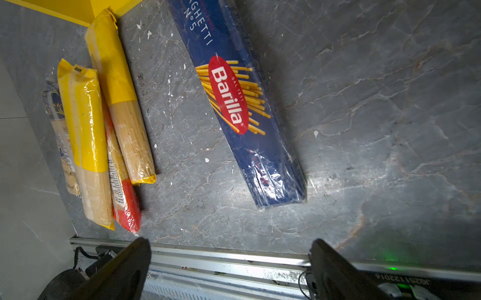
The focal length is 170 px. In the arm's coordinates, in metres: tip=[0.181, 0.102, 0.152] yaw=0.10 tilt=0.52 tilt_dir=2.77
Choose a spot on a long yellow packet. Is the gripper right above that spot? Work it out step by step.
Long yellow packet: pixel (79, 85)
Spot straight below the gripper: (271, 177)
Gap right in the picture ~ -0.278 m
Gap up in the picture ~ 0.100 m
Picture right, in the arm's axes = (cos(yaw), sin(yaw)) = (cos(0.10), sin(0.10)) = (0.995, 0.100)
Picture up, in the arm's axes = (-sin(yaw), cos(yaw)) = (-0.100, 0.995)
Move = gap right * picture right + gap up * picture up = -0.278 * (0.995, 0.100) + 0.100 * (-0.100, 0.995) = (-0.287, 0.072) m
Target = tip + move = (0.181, 0.102) + (-0.287, 0.072) = (-0.106, 0.174) m
Distance to move = sqrt((-0.287)**2 + 0.072**2) = 0.296 m
Lined up (within 0.02 m)? 0.296 >= 0.02, so no
